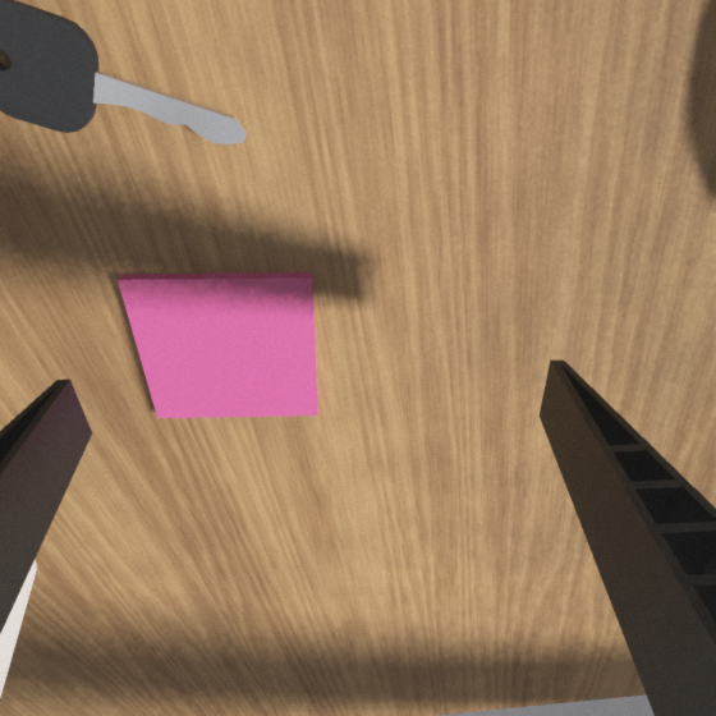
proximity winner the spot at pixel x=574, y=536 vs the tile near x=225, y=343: the tile near x=225, y=343
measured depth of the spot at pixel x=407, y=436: 7.4 in
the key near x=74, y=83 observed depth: 4.5 in
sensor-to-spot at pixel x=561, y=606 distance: 10.4 in
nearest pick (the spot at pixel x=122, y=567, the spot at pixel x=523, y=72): the spot at pixel x=523, y=72
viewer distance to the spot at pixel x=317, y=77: 4.7 in
